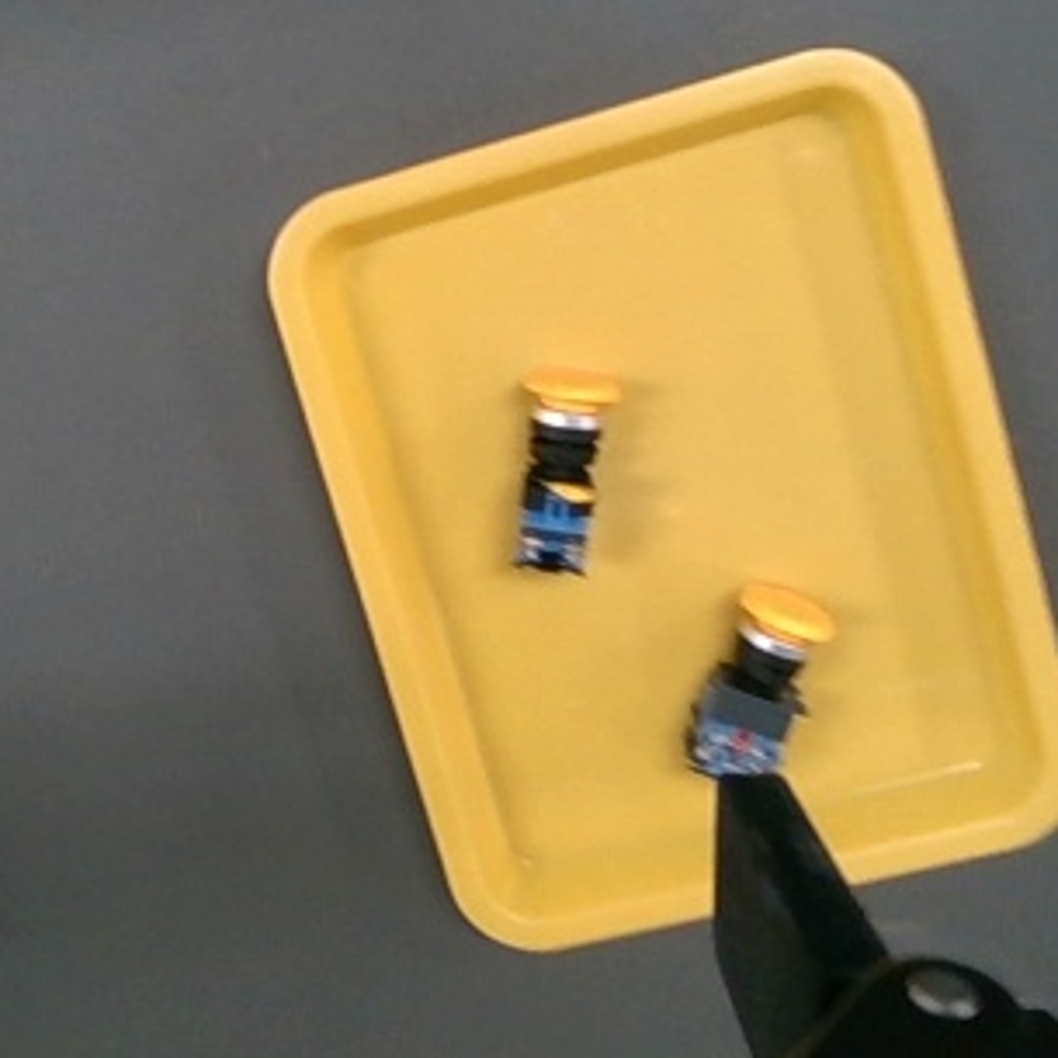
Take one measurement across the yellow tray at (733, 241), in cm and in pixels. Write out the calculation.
Real size ~ 26.8 cm
Edge pixels: (362, 595), (999, 426)
Size in pixels = sqrt((999 - 362)**2 + (595 - 426)**2) = 659 px
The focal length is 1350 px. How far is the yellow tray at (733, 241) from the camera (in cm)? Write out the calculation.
Distance from the camera = focal length * real size / size in pixels = 1350 * 26.8 / 659 = 54.9 cm
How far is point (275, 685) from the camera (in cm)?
60.2
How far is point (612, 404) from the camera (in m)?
0.55
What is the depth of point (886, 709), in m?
0.57
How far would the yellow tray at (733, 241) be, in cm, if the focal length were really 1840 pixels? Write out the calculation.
Distance from the camera = focal length * real size / size in pixels = 1840 * 26.8 / 659 = 74.8 cm
